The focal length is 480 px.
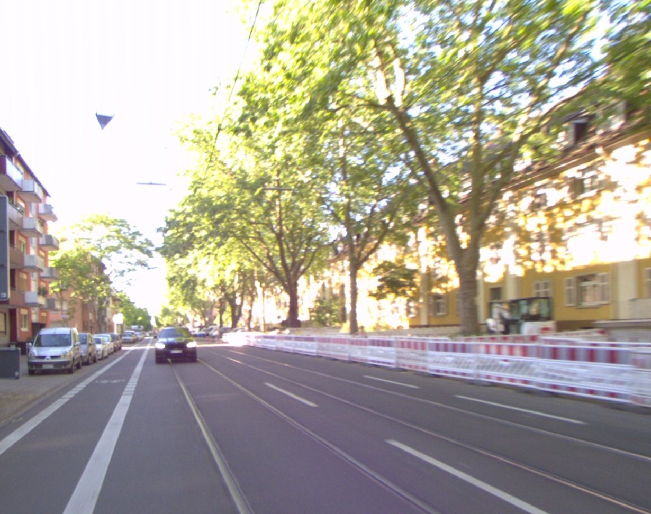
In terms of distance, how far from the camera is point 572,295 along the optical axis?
2985cm

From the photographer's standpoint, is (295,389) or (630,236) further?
(630,236)

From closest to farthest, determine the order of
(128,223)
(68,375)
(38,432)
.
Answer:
(38,432), (68,375), (128,223)

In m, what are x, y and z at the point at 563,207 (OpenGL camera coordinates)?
(12.81, 2.46, -31.10)

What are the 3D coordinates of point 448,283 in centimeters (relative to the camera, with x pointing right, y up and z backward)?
(915, -239, -4089)

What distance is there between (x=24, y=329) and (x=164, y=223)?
13.8 meters

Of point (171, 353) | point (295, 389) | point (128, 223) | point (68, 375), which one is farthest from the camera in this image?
point (128, 223)

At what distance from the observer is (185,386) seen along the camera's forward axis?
508 inches

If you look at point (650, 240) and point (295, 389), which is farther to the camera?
point (650, 240)

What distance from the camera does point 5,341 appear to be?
93.5 feet

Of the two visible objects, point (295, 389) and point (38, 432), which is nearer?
point (38, 432)

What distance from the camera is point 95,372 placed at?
1750 cm

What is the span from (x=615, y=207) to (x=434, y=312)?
17.0m

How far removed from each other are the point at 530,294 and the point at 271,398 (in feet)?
84.5

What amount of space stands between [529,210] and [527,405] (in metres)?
24.8

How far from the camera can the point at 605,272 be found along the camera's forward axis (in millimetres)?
28205

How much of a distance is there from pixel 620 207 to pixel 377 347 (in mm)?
16583

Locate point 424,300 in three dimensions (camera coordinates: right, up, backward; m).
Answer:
(7.93, -4.03, -43.94)

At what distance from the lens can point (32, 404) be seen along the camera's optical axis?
31.9 ft

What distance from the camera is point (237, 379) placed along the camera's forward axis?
48.5 ft

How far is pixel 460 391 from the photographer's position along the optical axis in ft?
42.0

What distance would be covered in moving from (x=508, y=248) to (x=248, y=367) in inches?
853

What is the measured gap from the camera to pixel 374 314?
52977mm
